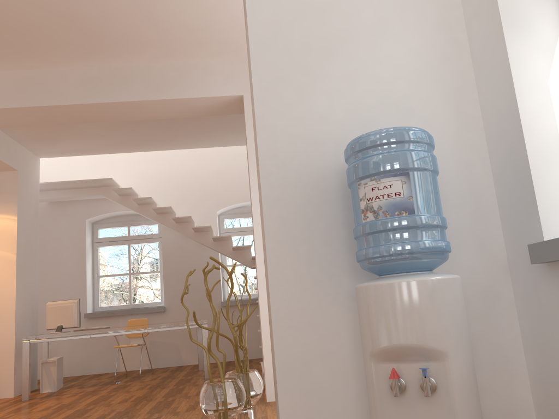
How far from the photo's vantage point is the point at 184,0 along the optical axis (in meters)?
4.03

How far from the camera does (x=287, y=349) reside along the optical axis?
2120 mm

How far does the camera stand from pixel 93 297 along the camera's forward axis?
28.3 feet

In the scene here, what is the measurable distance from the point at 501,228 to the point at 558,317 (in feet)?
1.65

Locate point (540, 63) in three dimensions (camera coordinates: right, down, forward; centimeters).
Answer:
(115, -65, 213)

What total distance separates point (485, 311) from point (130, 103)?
3981mm

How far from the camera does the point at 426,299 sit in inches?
68.4

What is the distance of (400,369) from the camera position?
5.81 feet

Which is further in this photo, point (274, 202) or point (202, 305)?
point (202, 305)

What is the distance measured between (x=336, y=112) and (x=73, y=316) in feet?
17.6

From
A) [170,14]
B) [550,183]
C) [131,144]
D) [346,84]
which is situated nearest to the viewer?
[550,183]

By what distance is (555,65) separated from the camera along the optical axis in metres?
2.14

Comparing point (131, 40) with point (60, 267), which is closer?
point (131, 40)

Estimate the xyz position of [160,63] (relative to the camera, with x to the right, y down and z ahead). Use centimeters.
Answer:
(-123, -151, 498)

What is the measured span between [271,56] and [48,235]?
7.35m

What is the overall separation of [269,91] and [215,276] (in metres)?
6.46

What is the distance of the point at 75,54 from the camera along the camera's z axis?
468cm

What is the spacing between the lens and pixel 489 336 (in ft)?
7.16

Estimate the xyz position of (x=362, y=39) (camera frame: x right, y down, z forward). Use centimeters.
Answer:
(42, -86, 245)

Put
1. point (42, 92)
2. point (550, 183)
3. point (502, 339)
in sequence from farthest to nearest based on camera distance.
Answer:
point (42, 92) → point (502, 339) → point (550, 183)

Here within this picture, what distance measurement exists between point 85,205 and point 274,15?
709 centimetres

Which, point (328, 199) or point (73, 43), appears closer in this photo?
point (328, 199)

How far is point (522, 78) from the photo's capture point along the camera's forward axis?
2114 millimetres
